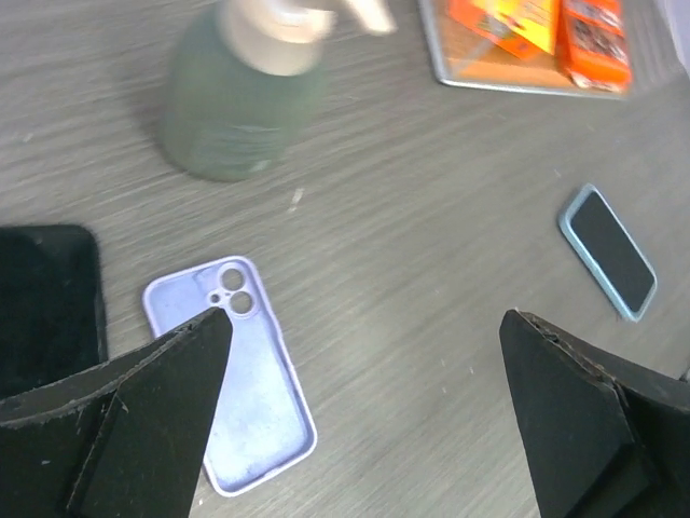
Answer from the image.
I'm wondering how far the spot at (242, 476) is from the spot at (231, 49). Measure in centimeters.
26.4 centimeters
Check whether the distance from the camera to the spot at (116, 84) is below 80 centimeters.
yes
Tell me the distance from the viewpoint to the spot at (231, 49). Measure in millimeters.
219 millimeters
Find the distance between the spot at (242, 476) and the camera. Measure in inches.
12.6 inches
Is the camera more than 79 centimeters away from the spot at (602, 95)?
no
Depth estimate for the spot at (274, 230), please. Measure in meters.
0.363 meters
